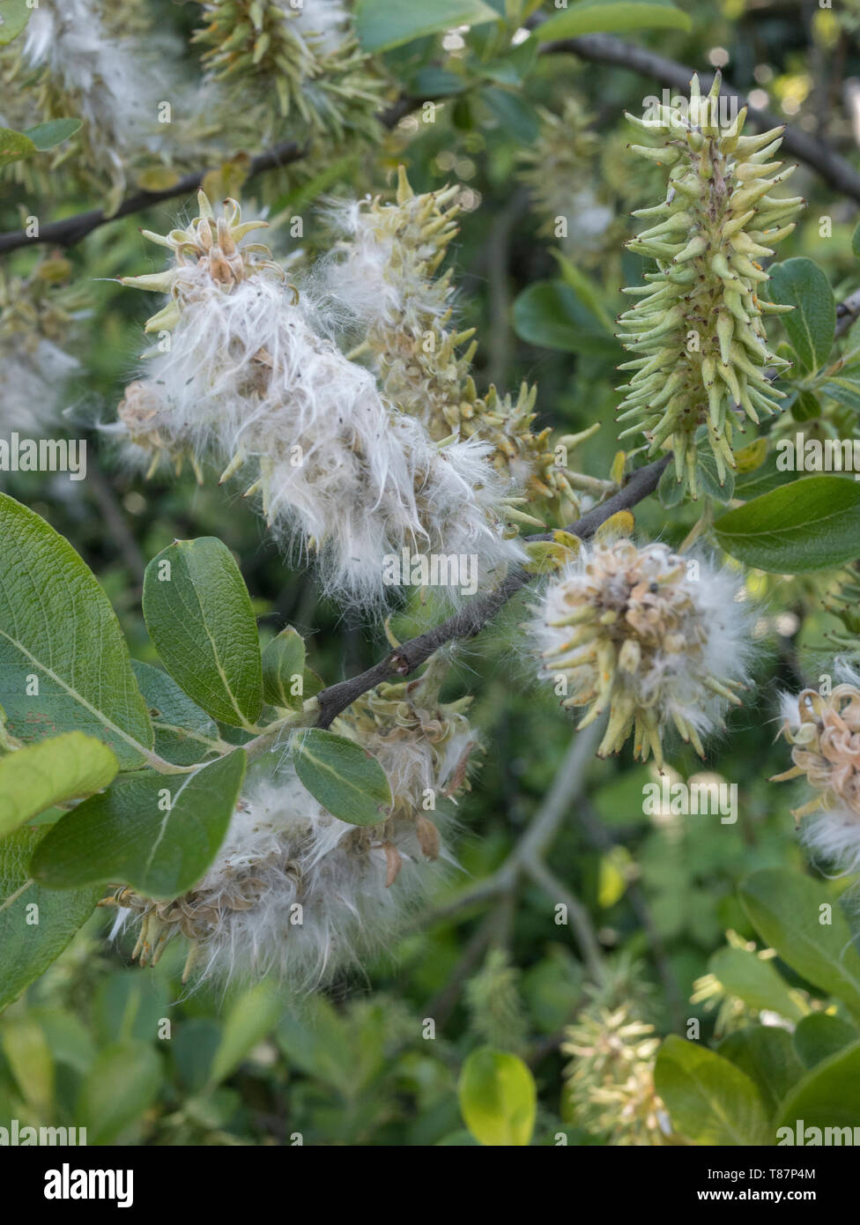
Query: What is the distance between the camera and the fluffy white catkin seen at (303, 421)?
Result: 8.1 inches
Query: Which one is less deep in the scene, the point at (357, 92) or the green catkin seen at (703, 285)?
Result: the green catkin seen at (703, 285)
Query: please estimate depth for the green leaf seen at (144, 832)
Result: 7.8 inches
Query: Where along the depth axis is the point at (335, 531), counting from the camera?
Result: 8.5 inches
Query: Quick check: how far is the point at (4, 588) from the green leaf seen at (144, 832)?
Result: 1.7 inches
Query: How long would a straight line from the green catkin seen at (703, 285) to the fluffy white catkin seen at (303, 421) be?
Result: 2.2 inches
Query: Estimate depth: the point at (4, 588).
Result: 8.5 inches
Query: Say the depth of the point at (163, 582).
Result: 8.9 inches
